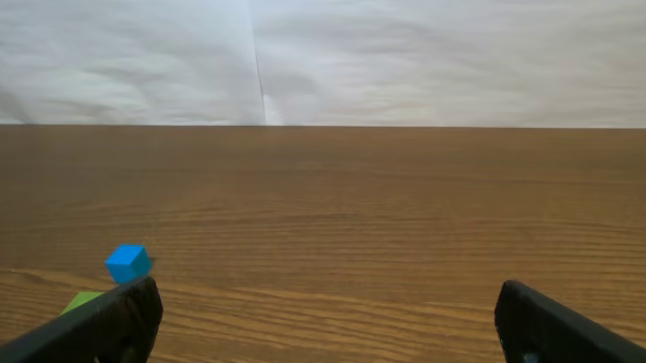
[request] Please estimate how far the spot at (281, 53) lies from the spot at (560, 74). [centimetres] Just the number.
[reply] 43.8
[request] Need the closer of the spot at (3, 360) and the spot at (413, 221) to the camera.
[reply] spot at (3, 360)
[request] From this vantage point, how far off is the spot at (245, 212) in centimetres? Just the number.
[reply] 43.1
